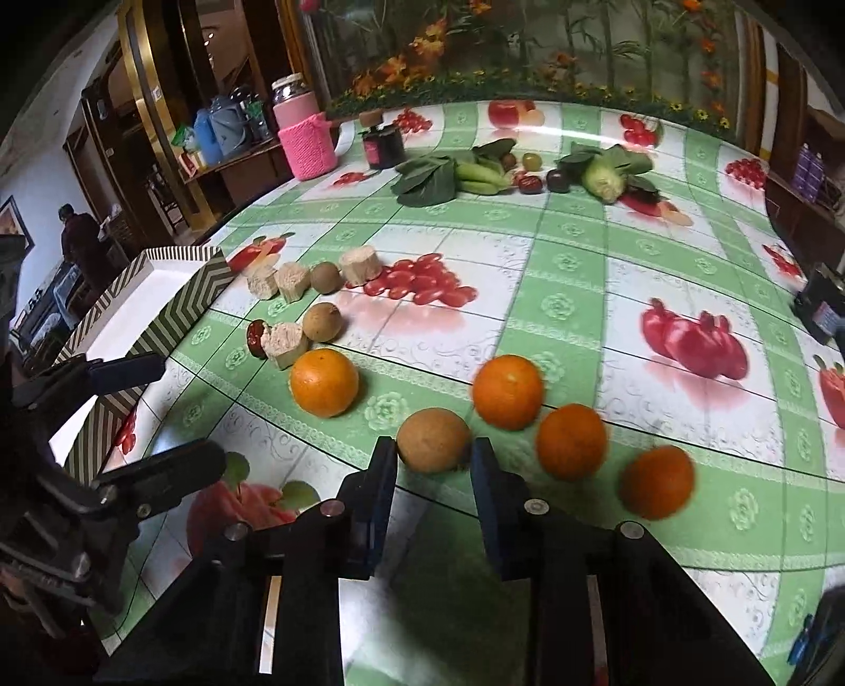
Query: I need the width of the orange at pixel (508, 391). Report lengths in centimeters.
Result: 3.1 cm
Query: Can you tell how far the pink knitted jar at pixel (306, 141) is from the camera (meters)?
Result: 0.387 m
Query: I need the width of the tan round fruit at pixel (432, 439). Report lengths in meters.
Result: 0.028 m
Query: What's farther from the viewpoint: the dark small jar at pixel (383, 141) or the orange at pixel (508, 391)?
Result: the dark small jar
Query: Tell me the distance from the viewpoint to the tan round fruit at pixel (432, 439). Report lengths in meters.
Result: 0.114 m
